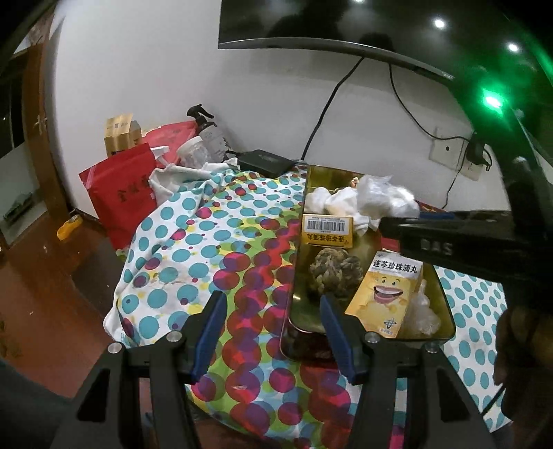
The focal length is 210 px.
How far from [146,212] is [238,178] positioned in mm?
197

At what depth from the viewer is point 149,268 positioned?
23.0 centimetres

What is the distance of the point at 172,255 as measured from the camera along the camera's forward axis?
0.821 feet

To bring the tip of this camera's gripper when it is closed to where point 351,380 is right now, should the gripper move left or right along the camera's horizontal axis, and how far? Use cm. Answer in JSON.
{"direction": "right", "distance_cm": 2.9}

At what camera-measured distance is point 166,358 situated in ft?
0.197

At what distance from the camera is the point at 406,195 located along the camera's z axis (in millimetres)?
166

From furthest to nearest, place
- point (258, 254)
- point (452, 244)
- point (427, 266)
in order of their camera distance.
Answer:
point (258, 254), point (427, 266), point (452, 244)

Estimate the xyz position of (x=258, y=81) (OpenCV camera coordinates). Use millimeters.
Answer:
(-37, -389, 421)

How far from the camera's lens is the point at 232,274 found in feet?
0.775

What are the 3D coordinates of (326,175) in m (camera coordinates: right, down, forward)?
(0.105, -0.124, 0.396)

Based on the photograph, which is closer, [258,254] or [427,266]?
[427,266]

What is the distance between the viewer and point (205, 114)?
0.483m

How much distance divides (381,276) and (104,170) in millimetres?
416

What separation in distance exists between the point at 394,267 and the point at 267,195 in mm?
272

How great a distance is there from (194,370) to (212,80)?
0.625m

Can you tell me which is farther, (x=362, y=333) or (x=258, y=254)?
(x=258, y=254)

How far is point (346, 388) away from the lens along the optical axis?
0.139m

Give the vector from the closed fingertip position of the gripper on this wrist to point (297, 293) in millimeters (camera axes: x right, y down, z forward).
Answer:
(25, 22, 84)

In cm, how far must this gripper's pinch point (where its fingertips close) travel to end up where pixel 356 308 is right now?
8.0

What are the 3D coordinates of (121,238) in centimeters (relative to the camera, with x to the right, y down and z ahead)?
(-27.4, -0.1, 31.5)

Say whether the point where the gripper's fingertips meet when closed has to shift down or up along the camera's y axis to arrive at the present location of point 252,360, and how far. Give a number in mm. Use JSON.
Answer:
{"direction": "down", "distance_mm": 69}

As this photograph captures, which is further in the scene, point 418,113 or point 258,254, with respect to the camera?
point 418,113

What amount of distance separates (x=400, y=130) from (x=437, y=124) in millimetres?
104

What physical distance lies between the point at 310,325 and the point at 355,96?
47.0 centimetres

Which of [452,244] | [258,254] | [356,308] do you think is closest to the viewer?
[452,244]

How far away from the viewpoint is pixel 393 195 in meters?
0.168

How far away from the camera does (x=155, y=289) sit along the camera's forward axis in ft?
0.678
